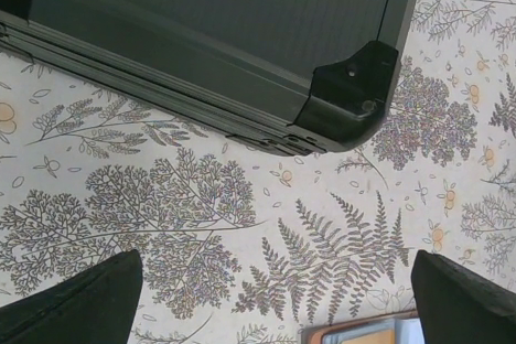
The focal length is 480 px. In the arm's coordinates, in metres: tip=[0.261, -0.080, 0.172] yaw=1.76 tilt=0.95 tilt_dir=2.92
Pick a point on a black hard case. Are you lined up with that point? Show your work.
Black hard case: at (272, 3)
Where the gripper would land if lowered vertically: (155, 227)
Offset right in the image ≈ 0.024 m
Offset up in the image ≈ 0.102 m
Image right, in the arm's axes = (cos(yaw), sin(yaw)) = (cos(1.76), sin(1.76)) = (-0.188, 0.982)
Image up, in the arm's axes = (-sin(yaw), cos(yaw)) = (-0.982, -0.188)
Move = offset right · image right + offset up · image up = 0.024 · (-0.188, 0.982) + 0.102 · (-0.982, -0.188) = (-0.105, 0.004) m
Goal = tip + move = (0.261, -0.080) + (-0.105, 0.004) = (0.156, -0.076) m
Distance to move = √((-0.105)² + 0.004²) = 0.105 m
Lined up (within 0.02 m)? 0.105 ≥ 0.02, so no
